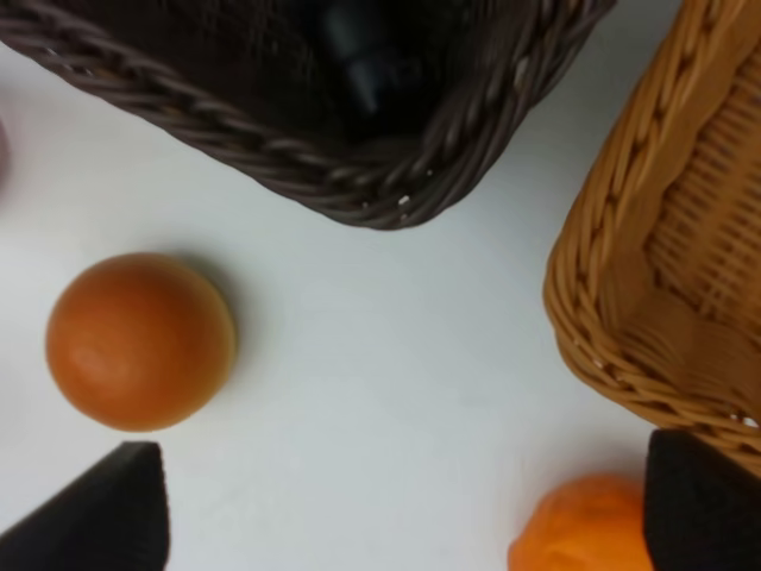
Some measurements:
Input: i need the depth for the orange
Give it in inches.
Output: 9.1 inches
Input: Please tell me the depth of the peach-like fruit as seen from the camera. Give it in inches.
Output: 9.8 inches
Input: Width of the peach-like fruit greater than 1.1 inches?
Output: yes
